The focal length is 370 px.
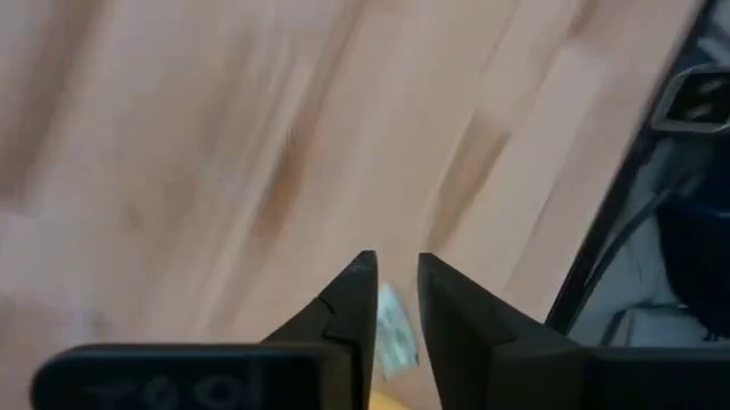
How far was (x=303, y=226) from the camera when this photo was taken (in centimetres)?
20.2

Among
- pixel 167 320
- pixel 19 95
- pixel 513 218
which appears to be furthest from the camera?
pixel 513 218

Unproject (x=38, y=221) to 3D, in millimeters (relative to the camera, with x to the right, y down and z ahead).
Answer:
(-144, 6, 159)

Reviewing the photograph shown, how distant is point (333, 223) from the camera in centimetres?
20.8

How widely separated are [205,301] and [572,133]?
0.26 m

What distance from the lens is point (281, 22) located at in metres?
0.18

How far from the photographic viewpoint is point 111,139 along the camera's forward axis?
0.16m

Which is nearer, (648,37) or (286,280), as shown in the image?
(286,280)

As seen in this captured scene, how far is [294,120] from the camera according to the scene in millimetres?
190

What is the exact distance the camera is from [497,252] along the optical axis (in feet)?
0.83

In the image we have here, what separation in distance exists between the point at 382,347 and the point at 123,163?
172 mm

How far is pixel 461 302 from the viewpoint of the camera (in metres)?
0.07

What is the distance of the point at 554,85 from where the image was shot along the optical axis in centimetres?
24.5

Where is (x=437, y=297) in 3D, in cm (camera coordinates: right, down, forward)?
(1.5, 2.0, 8.2)

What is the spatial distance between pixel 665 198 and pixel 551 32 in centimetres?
18.4

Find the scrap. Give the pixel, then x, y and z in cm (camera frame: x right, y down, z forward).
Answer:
(392, 330), at (1.5, 7.5, 22.7)

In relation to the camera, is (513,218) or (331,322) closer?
(331,322)

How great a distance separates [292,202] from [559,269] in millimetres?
209
